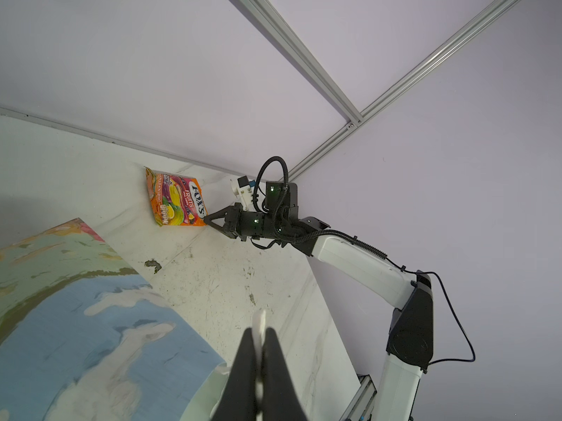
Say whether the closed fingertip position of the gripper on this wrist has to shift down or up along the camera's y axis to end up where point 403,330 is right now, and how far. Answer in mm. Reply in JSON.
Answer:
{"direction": "down", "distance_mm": 133}

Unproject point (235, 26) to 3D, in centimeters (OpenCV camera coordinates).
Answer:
(-8.7, -32.8, 43.9)

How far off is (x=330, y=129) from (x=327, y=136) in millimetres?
37

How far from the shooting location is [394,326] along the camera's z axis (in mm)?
414

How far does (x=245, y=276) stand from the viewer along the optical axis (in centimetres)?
61.3

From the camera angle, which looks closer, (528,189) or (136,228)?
(136,228)

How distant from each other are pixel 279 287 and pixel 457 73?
31.20 inches

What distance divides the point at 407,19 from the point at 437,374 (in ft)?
2.96

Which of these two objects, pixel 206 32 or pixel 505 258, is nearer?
pixel 206 32

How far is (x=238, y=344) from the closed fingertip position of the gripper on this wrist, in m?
0.47

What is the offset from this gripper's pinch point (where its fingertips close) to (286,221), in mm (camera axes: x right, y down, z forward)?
(19, -29, 419)

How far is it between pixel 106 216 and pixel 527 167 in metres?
0.98

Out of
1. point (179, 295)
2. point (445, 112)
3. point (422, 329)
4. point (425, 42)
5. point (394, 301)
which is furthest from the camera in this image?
point (445, 112)

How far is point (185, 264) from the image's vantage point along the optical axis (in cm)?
49.6

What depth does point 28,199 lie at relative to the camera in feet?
1.09

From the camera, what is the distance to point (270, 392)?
0.06 metres

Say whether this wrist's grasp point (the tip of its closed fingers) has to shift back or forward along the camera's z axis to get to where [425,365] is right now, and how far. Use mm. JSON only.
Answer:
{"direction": "forward", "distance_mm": 304}

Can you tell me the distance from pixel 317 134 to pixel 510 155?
20.60 inches

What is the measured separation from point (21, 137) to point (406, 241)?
38.03 inches

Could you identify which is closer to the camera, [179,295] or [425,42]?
[179,295]

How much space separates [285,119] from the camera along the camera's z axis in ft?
2.37

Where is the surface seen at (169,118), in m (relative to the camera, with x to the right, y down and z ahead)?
(-0.269, -0.207, 0.542)

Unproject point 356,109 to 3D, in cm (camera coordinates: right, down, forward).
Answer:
(24.8, -31.5, 81.1)

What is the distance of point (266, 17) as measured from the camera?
43.2 centimetres

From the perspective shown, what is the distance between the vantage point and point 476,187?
0.71 meters

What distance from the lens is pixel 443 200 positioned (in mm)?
747

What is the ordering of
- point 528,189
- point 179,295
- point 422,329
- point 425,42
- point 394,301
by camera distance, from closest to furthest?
point 422,329, point 394,301, point 179,295, point 528,189, point 425,42
